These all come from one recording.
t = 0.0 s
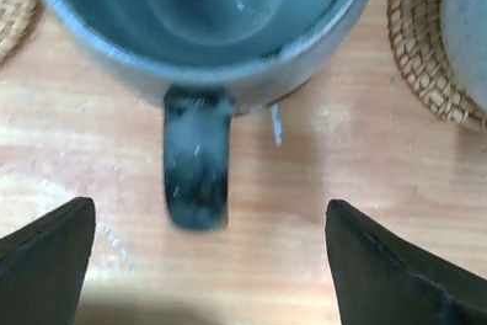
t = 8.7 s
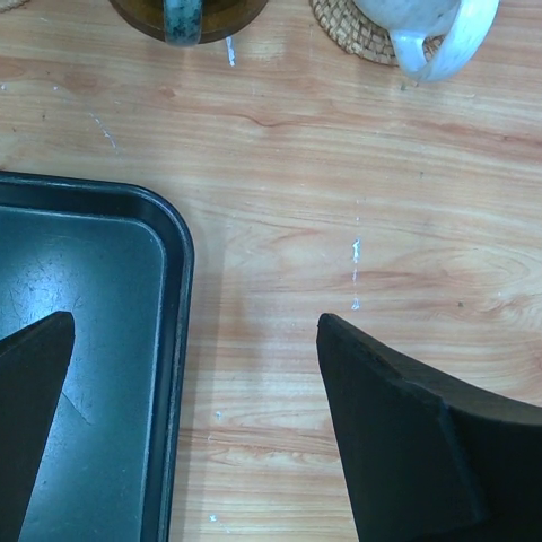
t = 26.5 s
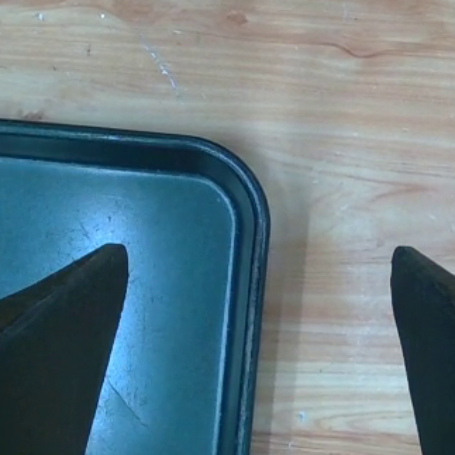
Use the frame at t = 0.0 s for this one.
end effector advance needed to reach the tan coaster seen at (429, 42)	0.075 meters
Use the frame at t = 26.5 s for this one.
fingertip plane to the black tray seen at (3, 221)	0.070 meters
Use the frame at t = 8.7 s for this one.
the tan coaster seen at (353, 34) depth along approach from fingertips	0.190 meters
